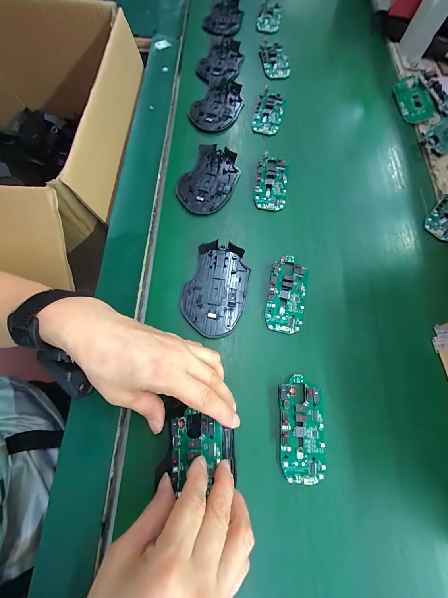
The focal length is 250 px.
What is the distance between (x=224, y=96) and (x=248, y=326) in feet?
1.254

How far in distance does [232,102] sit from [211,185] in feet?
0.548

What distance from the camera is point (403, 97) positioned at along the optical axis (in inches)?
16.33

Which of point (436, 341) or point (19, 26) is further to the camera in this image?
point (19, 26)

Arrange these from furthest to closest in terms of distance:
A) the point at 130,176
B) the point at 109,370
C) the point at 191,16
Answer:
the point at 191,16 → the point at 130,176 → the point at 109,370

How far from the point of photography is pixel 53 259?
299mm

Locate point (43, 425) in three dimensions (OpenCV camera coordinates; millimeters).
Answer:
(-239, 168, 330)

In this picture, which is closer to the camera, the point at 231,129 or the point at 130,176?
the point at 130,176

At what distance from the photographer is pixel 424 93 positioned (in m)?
0.404

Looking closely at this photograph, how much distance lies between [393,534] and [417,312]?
229mm

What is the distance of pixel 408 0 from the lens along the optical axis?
1.402ft

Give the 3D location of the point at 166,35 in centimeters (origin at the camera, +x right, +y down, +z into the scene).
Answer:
(-9.7, -44.2, 41.6)

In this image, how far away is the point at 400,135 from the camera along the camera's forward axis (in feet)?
1.341

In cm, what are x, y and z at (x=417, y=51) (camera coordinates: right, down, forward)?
(34.1, -43.6, 43.9)

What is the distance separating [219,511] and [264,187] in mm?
363

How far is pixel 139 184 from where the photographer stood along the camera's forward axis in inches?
13.43

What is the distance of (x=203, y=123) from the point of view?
0.391 meters

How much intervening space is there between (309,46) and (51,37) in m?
0.444

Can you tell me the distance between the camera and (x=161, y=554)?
142 mm

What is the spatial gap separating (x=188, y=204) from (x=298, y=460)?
1.076ft

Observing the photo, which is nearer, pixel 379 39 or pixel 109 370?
pixel 109 370

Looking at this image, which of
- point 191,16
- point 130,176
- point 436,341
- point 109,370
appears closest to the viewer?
point 109,370

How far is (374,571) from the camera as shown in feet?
0.735
